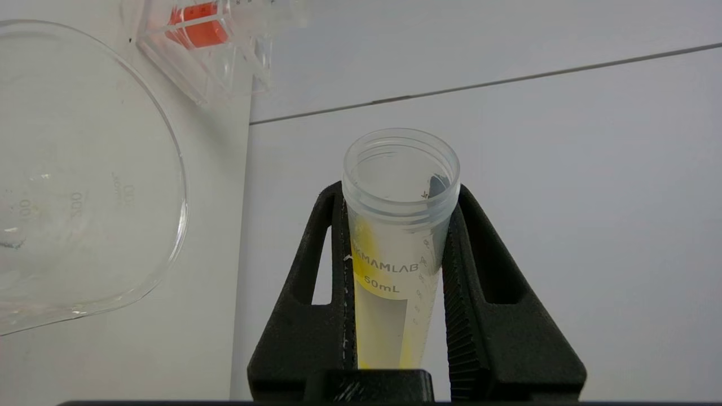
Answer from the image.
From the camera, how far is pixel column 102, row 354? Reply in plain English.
The camera sees pixel column 102, row 354 at a depth of 8.4 inches.

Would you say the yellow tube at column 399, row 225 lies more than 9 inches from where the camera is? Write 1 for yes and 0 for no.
0

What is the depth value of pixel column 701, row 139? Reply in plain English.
Pixel column 701, row 139 sits 13.4 inches from the camera.

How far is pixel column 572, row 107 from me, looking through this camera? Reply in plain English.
The distance between the lens and pixel column 572, row 107 is 14.7 inches.

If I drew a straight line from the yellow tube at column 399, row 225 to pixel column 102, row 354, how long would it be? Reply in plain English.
The estimated distance from pixel column 102, row 354 to the yellow tube at column 399, row 225 is 8.4 inches.

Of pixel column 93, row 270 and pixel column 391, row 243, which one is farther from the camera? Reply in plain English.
Measured from the camera, the farther of pixel column 391, row 243 and pixel column 93, row 270 is pixel column 93, row 270.

